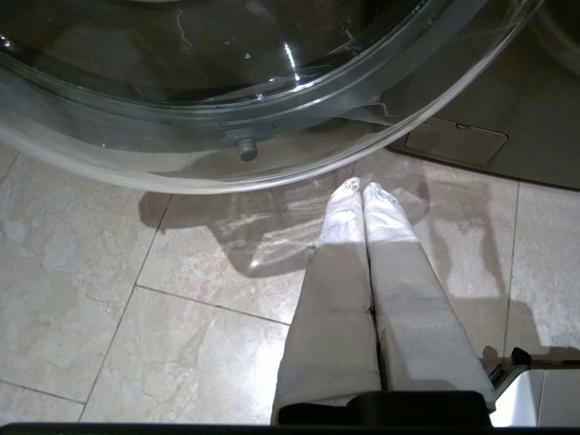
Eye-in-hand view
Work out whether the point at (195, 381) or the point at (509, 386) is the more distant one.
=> The point at (195, 381), I'd say.
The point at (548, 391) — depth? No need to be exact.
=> Estimated at 41 centimetres.
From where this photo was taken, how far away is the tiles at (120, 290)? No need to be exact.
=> It's about 75 centimetres away.
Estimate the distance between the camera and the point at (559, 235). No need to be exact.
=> 72 centimetres from the camera.
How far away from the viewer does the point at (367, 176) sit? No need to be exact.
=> Approximately 79 centimetres.
